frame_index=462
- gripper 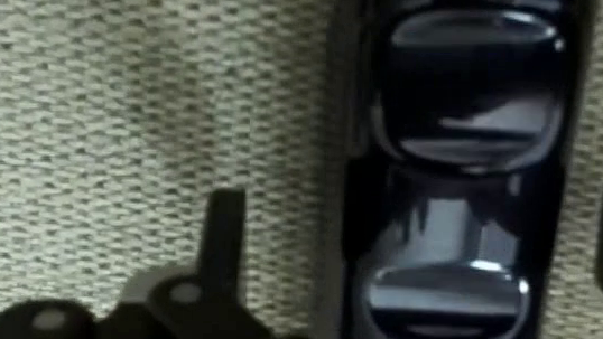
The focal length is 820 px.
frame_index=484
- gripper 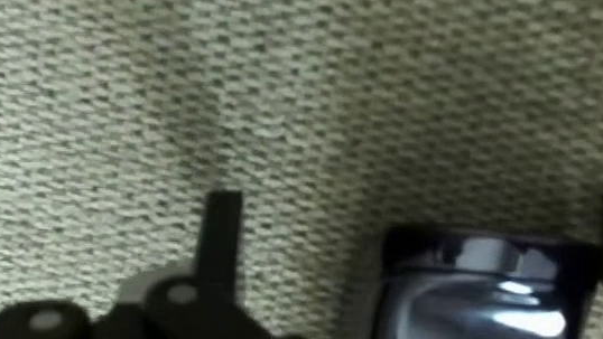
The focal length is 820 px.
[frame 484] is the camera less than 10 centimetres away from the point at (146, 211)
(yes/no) no
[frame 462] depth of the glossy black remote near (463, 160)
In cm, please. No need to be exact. about 14 centimetres
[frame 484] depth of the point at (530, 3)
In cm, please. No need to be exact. about 15 centimetres
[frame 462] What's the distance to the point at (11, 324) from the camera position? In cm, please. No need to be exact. about 11 centimetres
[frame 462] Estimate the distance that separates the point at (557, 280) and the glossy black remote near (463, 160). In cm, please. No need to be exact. about 6 centimetres
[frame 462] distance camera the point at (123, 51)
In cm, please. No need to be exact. about 16 centimetres
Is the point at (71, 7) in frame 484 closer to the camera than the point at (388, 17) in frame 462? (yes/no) no
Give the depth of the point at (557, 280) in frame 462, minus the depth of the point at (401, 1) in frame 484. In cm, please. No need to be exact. 3 centimetres
